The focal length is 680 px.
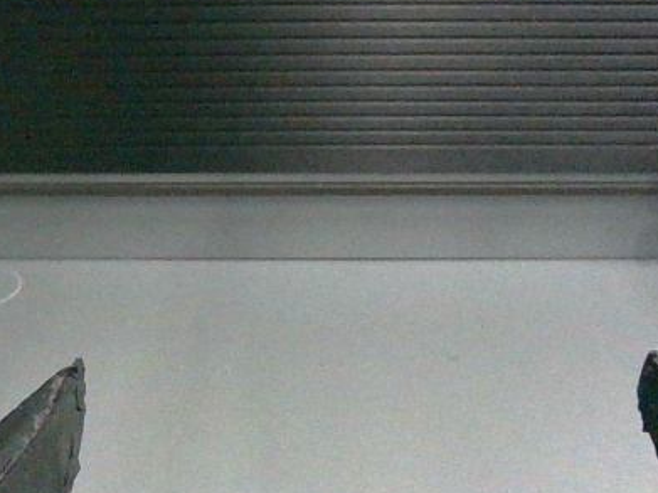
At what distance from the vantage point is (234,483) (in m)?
0.755

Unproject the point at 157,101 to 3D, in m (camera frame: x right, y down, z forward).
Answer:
(-0.235, -0.199, 0.911)

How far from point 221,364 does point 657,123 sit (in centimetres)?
67.9

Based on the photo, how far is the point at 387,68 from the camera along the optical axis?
89.3 centimetres

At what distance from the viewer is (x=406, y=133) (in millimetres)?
941

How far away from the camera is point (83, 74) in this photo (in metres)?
0.889

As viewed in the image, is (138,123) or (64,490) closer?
(64,490)

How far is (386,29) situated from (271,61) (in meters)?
0.154

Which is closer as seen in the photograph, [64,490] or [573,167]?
[64,490]

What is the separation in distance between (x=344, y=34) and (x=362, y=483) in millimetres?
551

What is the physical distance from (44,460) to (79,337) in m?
0.944

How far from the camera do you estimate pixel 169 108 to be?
916mm

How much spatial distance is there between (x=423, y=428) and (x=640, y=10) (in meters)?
0.590

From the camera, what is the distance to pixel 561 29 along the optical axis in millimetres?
873

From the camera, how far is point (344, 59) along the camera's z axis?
34.89 inches

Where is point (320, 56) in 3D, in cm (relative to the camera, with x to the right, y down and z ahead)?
(-1.1, -25.0, 88.3)

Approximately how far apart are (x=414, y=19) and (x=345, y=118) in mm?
158

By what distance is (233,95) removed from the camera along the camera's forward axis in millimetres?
909

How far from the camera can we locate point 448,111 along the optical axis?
92.6 centimetres

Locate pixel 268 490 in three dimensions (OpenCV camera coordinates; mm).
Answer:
(-67, 270, 750)

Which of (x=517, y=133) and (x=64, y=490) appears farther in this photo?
(x=517, y=133)
